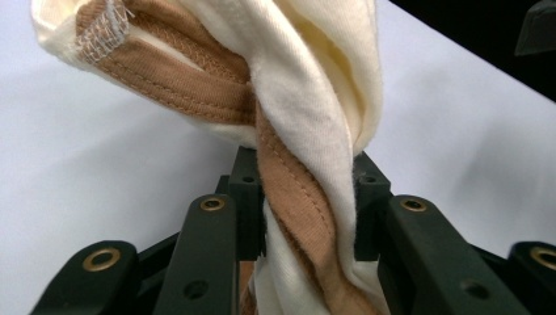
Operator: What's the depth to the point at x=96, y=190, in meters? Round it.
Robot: 0.11
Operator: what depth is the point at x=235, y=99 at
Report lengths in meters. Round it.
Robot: 0.08
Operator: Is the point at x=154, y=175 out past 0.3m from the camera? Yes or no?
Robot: No
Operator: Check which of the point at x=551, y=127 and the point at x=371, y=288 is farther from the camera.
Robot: point at x=551, y=127
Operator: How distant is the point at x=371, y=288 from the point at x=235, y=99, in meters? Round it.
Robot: 0.07
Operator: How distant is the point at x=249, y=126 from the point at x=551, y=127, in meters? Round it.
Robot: 0.29
